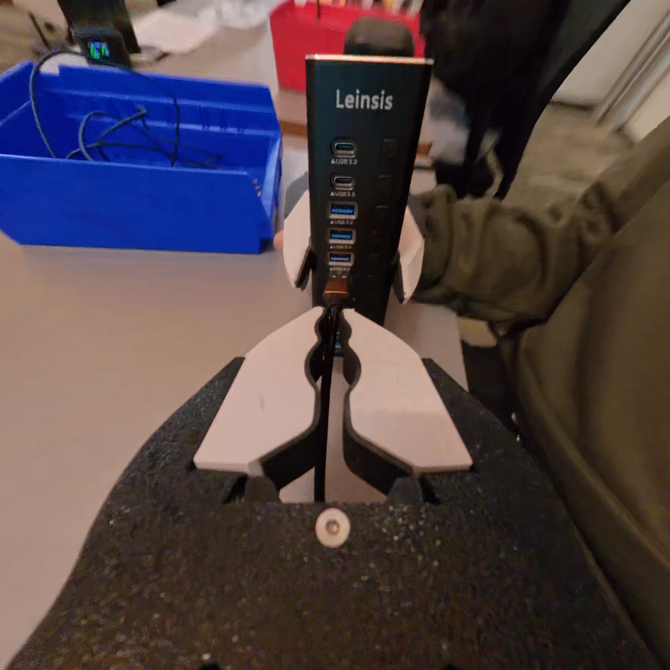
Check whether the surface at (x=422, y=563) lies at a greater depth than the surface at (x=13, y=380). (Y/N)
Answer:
N
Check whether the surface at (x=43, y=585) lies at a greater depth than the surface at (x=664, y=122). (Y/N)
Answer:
N
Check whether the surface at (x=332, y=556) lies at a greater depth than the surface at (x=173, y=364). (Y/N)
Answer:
N
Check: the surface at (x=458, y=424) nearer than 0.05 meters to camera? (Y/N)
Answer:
N
